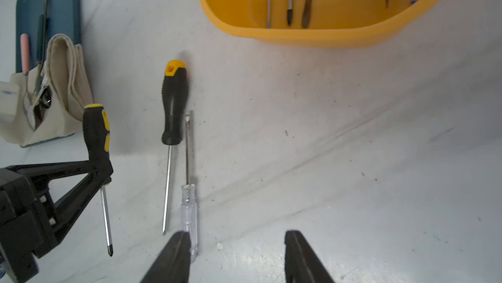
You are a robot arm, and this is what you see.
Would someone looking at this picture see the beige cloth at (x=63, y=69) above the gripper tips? Yes.
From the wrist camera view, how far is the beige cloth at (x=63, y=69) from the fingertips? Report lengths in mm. 386 millimetres.
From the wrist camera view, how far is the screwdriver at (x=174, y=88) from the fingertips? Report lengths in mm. 188 millimetres.
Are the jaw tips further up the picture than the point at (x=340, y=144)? No.
